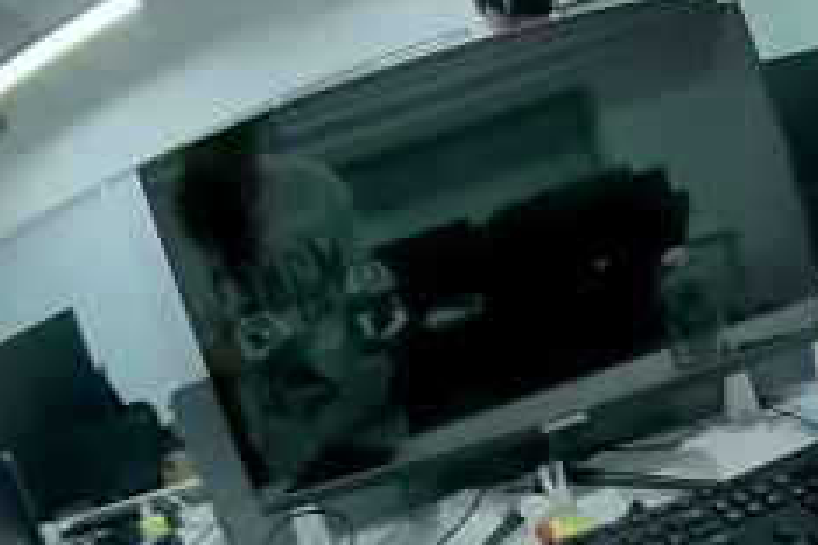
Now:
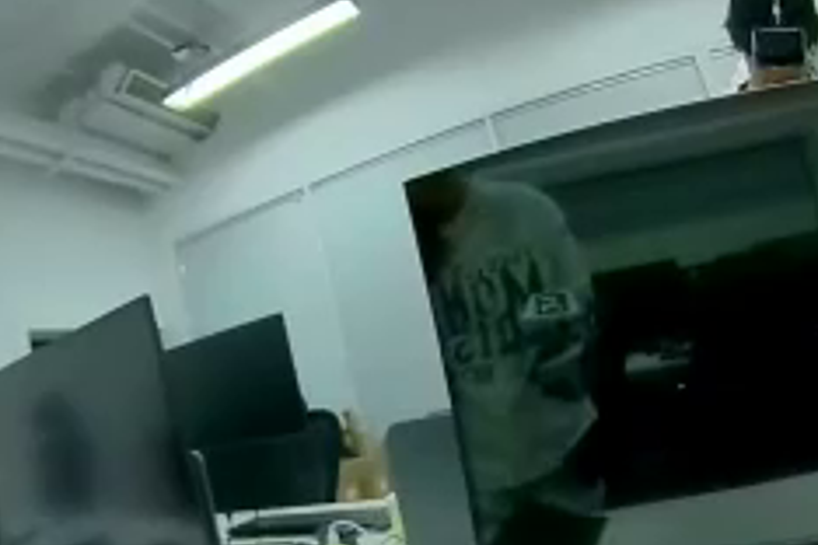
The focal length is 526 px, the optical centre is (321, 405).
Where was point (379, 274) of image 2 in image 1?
hidden
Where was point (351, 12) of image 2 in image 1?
[133, 4]
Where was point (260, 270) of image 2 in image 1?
[64, 275]
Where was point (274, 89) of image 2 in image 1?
[63, 86]
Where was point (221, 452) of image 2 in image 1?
[34, 453]
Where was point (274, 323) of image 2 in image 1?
[66, 318]
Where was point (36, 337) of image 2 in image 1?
out of view
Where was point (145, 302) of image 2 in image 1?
out of view
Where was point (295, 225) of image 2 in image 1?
[96, 223]
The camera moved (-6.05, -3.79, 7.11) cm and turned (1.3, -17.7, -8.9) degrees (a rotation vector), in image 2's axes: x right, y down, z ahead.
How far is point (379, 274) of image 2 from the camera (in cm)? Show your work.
In image 1: hidden, so can't triangulate
Depth ≈ 306.4 cm
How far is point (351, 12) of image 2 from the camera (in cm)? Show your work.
In image 1: (133, 4)
Lens distortion: too large to triangulate
Depth ≈ 219.6 cm
